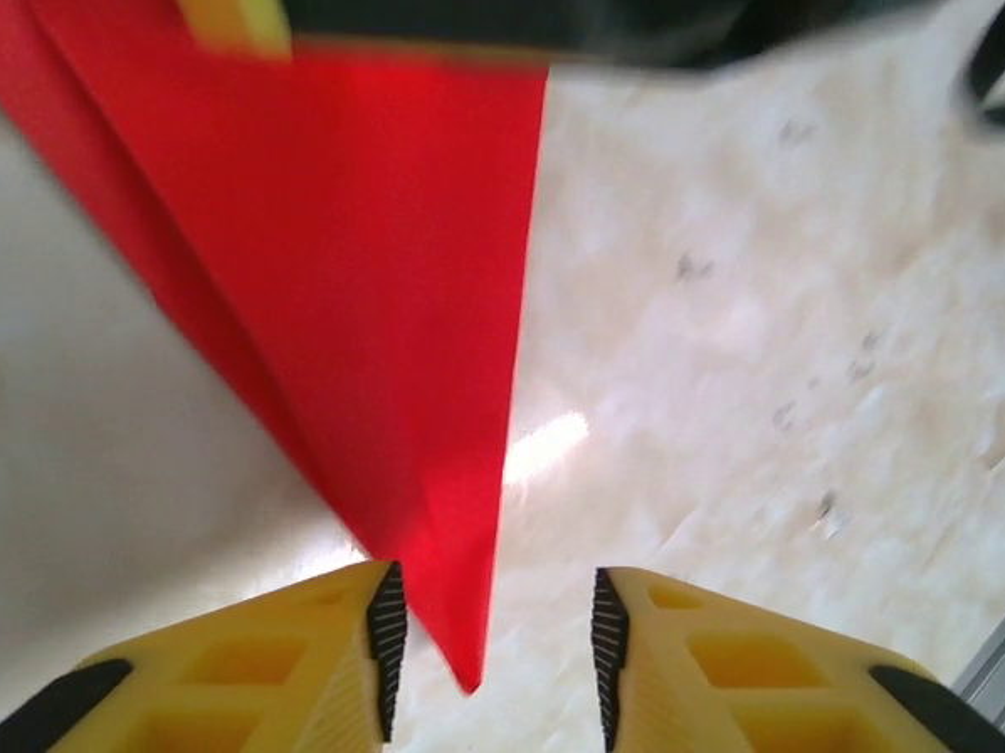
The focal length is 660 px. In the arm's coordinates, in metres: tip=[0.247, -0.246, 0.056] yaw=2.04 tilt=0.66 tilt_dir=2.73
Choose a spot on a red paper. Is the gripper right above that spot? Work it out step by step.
Red paper: pixel (335, 199)
Going straight down, the gripper lands at: (390, 518)
Offset right in the picture ≈ -0.010 m
Offset up in the picture ≈ 0.061 m
Picture right, in the arm's axes = (cos(yaw), sin(yaw)) = (cos(2.04), sin(2.04)) = (-0.452, 0.892)
Picture up, in the arm's axes = (-sin(yaw), cos(yaw)) = (-0.892, -0.452)
Move = offset right × picture right + offset up × picture up = -0.010 × (-0.452, 0.892) + 0.061 × (-0.892, -0.452) = (-0.050, -0.036) m
Goal = tip + move = (0.247, -0.246) + (-0.050, -0.036) = (0.197, -0.282) m
Distance to move = √((-0.050)² + (-0.036)²) = 0.062 m
Lined up (within 0.02 m)? 0.062 ≥ 0.02, so no
